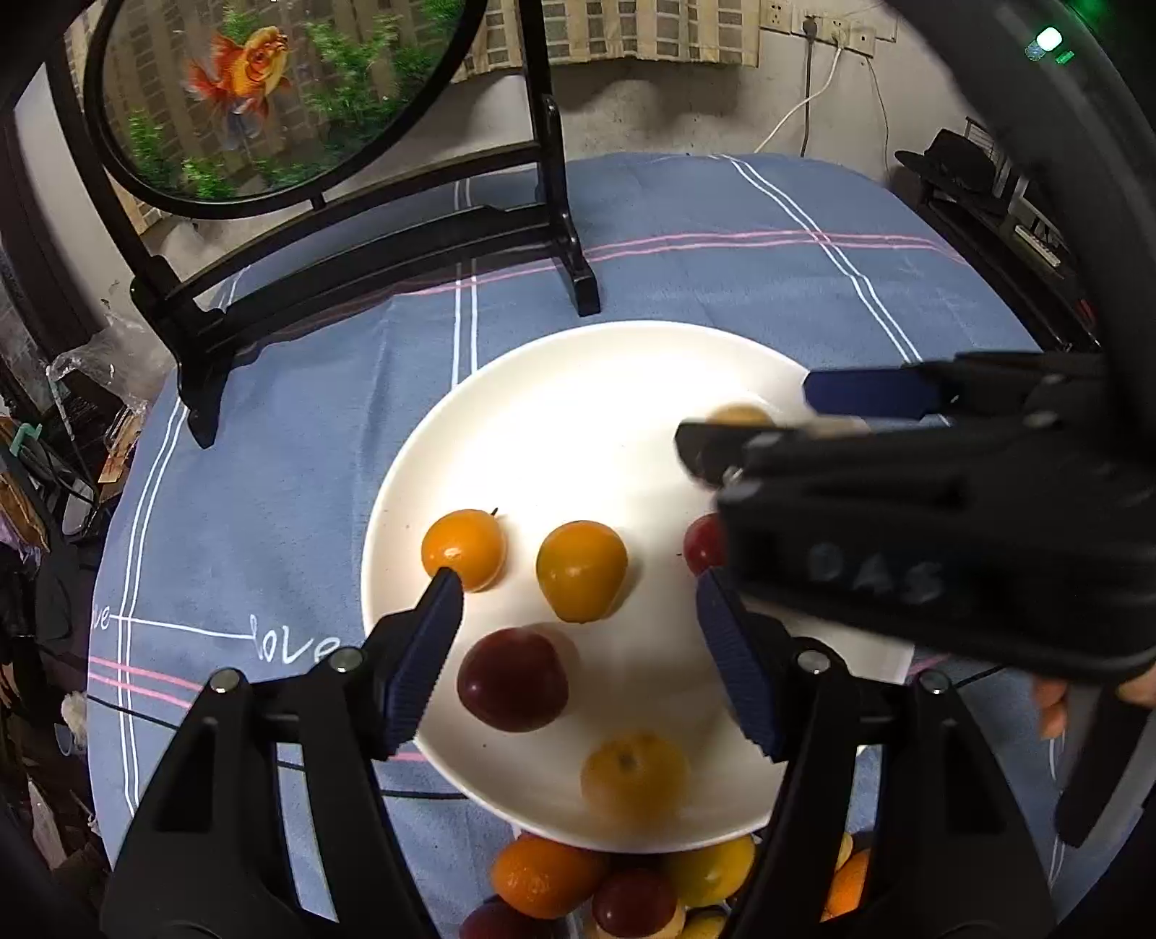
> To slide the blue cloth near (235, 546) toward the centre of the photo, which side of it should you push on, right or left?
left
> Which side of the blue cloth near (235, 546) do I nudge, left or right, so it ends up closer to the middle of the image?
left
